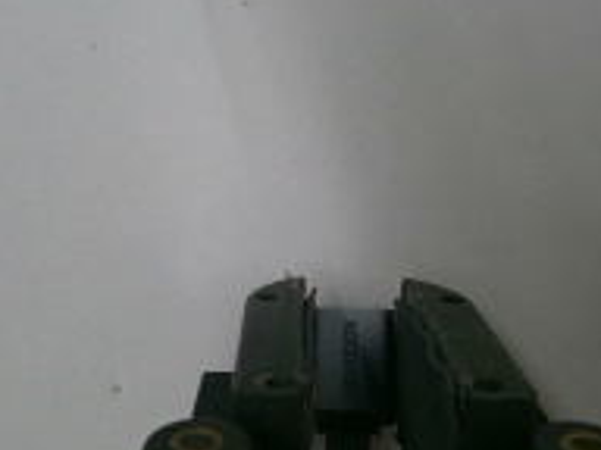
Seen from the camera, which is farther off, the small dark block @ x=349, y=364 or pixel x=496, y=195? pixel x=496, y=195
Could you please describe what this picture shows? The picture shows a dark gripper at the bottom edge with a small grey block with dark lettering between its fingers, in front of a plain, pale surface with a few tiny specks.
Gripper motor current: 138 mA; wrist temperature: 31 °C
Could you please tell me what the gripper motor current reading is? The gripper motor current reading is 138 mA.
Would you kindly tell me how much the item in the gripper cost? I'm sorry, but I can't tell what it cost from the photo.
What distance is pixel x=217, y=423 from the camera at? [centimeters] Leave out the unit. 7.0
Could you figure out which of pixel x=367, y=276 and pixel x=258, y=329 is farther away? pixel x=367, y=276
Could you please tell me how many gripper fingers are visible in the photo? There are two gripper fingers visible.
